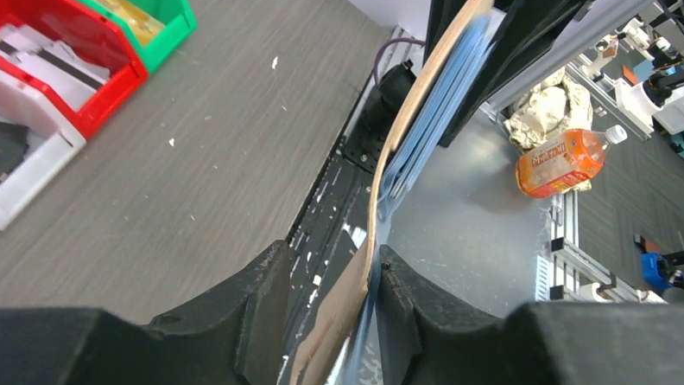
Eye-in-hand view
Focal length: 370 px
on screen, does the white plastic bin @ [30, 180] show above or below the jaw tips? Above
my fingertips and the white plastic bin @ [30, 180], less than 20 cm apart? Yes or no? No
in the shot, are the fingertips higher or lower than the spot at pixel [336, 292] Higher
